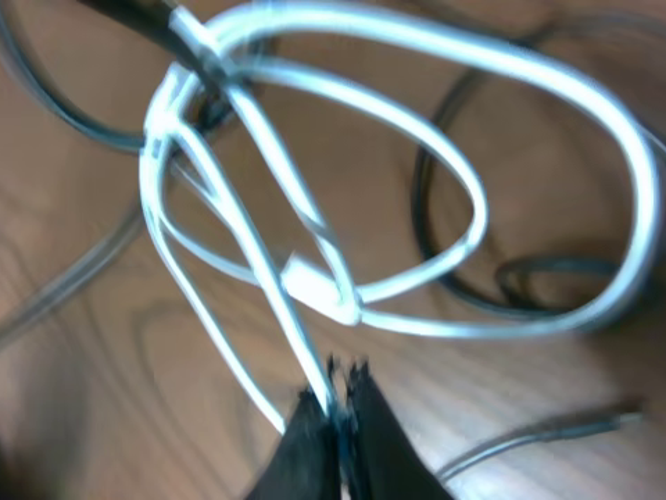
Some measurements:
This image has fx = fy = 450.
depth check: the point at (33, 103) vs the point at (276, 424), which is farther point at (33, 103)
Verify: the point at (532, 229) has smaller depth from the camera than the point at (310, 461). No
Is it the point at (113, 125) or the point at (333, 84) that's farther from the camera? point at (113, 125)
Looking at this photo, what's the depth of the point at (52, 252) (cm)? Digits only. 40.0
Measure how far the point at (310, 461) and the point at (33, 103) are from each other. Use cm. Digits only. 60.1
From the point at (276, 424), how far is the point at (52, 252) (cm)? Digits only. 29.6
